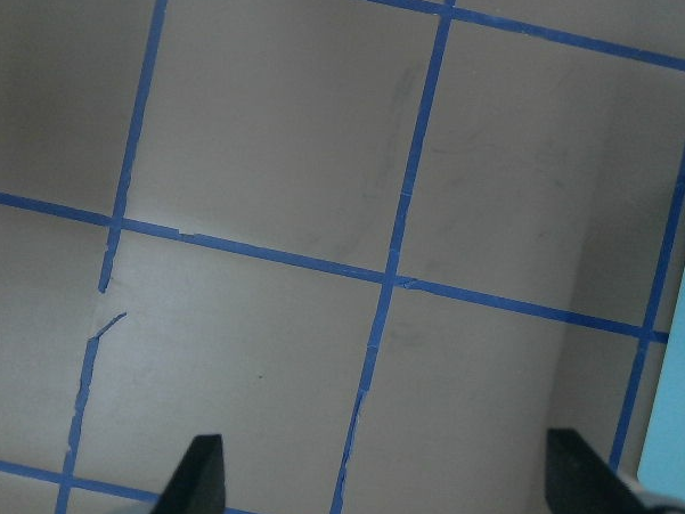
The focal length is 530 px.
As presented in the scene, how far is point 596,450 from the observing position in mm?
479

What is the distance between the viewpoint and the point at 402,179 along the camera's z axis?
1.517 feet

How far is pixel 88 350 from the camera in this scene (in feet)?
1.558

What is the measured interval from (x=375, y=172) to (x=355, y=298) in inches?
4.43

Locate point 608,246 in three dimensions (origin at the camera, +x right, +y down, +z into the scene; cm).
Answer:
(23.6, -0.9, 46.6)

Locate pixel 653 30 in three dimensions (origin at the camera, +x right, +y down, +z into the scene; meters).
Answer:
(0.272, -0.198, 0.452)

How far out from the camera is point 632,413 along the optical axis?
0.476m

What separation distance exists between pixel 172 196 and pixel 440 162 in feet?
0.779

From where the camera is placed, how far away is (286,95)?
457mm

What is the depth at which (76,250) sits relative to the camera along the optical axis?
0.468 metres

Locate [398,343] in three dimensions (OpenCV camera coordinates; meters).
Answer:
(0.050, 0.078, 0.473)

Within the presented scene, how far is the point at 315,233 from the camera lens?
0.466 m

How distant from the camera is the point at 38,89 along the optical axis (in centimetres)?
45.8

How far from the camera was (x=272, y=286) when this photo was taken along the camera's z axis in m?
0.470

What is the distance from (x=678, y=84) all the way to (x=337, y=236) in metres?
0.328

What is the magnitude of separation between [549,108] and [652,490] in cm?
35.0

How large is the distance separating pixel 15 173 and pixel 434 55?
0.382m

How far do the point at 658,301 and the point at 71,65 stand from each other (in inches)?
22.00
